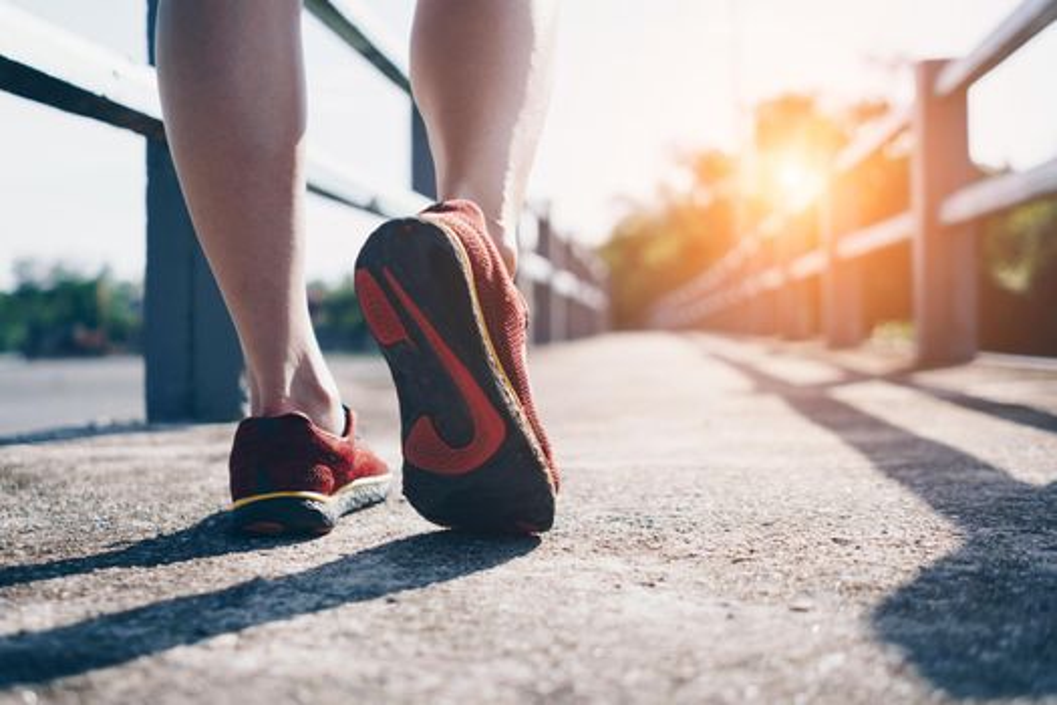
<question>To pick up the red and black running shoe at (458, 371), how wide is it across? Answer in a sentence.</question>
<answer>Width-wise, the red and black running shoe at (458, 371) comes in at 9.1cm.</answer>
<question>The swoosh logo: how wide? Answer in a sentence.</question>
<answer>Width-wise, the swoosh logo comes in at 6.2cm.</answer>
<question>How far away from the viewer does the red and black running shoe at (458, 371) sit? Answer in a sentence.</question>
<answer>In camera coordinates, the red and black running shoe at (458, 371) has a depth of 105.2cm.</answer>
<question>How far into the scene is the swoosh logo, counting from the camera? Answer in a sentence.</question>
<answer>The swoosh logo has a depth from the camera of 105.2cm.</answer>
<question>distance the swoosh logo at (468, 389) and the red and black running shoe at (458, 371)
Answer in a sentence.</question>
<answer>The distance separating the swoosh logo at (468, 389) and the red and black running shoe at (458, 371) is roughly 1.5cm.</answer>
